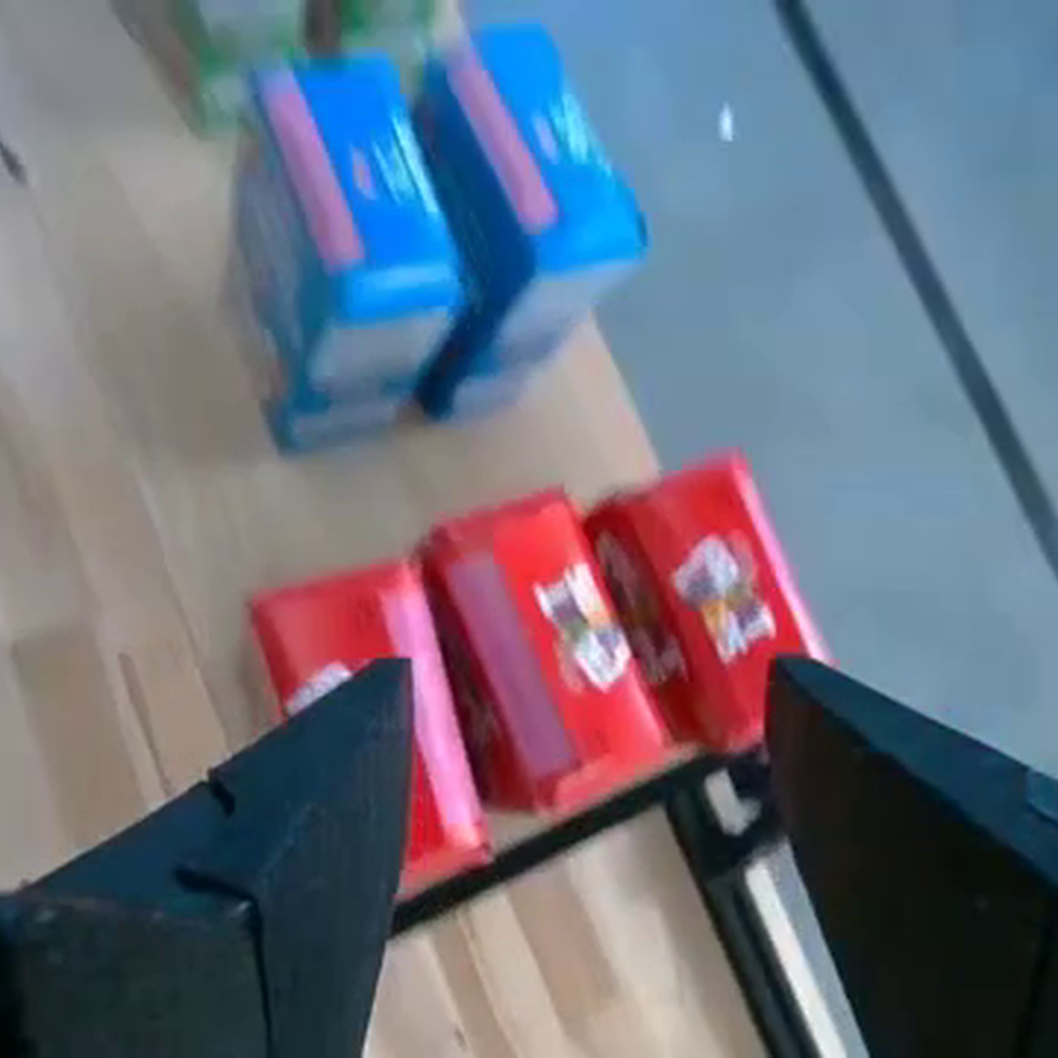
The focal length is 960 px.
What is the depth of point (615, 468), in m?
0.39
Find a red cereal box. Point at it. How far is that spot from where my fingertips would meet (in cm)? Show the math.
Where the fingertips would meet: pixel (605, 693), depth ≈ 10.9 cm
Red cereal box: pixel (562, 721), depth ≈ 22.7 cm
Ahead = object depth - fingertip depth = 22.7 - 10.9 = 11.8 cm
Right of the fingertips ≈ 0.1 cm
Down from the fingertips ≈ 2.7 cm
Distance = sqrt(ahead^2 + right^2 + down^2) = sqrt(11.8^2 + 0.1^2 + 2.7^2) = 12.1 cm
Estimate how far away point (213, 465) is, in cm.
34.3
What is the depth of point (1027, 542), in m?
1.78
